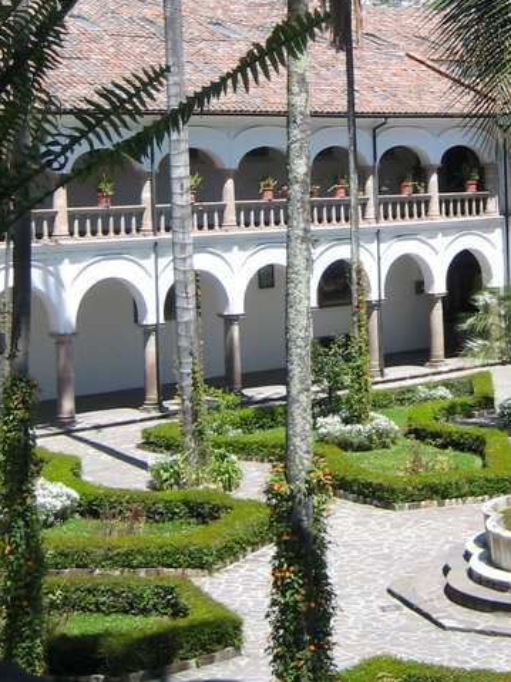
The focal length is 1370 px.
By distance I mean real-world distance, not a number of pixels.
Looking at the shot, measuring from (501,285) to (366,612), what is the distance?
19.5 meters

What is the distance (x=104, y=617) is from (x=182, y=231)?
323 inches

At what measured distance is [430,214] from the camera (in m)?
32.1

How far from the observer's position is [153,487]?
66.7 ft

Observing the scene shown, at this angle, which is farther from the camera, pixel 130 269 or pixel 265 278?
pixel 265 278

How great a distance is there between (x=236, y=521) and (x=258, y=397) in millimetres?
11757

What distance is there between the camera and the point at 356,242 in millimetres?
26734

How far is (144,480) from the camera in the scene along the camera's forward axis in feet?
69.6

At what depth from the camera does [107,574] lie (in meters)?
15.9

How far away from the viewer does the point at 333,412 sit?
24799mm

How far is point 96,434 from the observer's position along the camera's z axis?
2528 centimetres

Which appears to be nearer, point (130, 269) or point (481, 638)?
point (481, 638)

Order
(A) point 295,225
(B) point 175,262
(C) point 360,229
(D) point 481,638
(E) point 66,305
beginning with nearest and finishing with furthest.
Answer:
1. (D) point 481,638
2. (A) point 295,225
3. (B) point 175,262
4. (E) point 66,305
5. (C) point 360,229

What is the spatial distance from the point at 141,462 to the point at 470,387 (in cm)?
827

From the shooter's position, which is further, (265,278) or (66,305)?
(265,278)

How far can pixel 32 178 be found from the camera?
2167 millimetres

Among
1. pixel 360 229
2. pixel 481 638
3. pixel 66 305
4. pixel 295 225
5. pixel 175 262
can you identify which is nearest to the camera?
pixel 481 638

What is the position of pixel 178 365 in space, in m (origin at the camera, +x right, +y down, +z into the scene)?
(-1.18, 0.36, 21.41)

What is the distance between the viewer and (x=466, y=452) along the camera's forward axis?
22.5 meters

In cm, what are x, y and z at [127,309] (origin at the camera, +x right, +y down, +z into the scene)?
(-278, -70, 3015)

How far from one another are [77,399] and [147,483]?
8.96m

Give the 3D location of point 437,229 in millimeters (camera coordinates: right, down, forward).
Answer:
(4315, -2618, 32153)

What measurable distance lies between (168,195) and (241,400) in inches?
204
